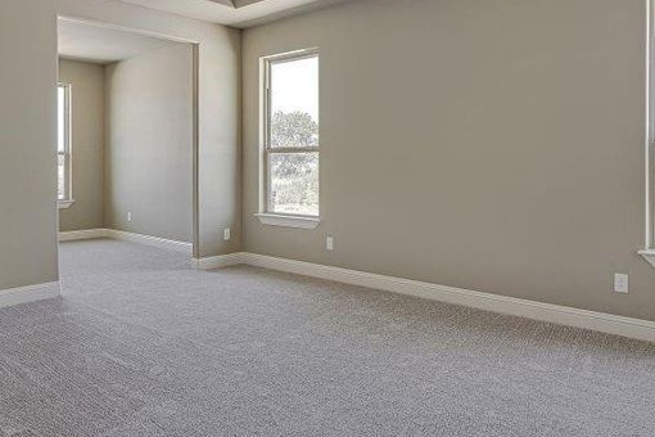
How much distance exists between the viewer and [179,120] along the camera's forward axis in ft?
24.4

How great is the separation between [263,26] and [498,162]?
3.07 metres

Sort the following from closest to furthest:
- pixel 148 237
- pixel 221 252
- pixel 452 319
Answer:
1. pixel 452 319
2. pixel 221 252
3. pixel 148 237

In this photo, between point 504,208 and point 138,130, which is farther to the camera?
point 138,130

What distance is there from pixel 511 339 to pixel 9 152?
160 inches

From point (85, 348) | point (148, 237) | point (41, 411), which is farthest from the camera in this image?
point (148, 237)

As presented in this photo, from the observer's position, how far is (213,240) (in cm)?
619

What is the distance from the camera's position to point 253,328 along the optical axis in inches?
158

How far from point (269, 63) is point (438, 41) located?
2177 millimetres

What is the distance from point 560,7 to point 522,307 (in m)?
2.20

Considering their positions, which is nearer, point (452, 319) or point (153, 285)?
point (452, 319)

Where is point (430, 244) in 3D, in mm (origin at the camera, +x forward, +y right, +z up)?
(4877, 867, -208)

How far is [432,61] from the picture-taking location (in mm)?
4688

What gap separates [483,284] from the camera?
180 inches

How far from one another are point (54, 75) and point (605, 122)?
4335 millimetres

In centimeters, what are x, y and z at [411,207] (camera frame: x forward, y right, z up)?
(497, 72, 11)

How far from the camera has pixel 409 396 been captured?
2916 mm

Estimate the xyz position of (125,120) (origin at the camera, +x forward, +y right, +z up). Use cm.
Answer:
(830, -302, 148)

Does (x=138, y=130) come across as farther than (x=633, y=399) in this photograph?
Yes

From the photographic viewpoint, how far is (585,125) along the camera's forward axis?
12.9ft

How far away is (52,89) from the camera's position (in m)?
4.71

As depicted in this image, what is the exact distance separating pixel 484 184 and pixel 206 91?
313 cm

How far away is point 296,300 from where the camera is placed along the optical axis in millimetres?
4805
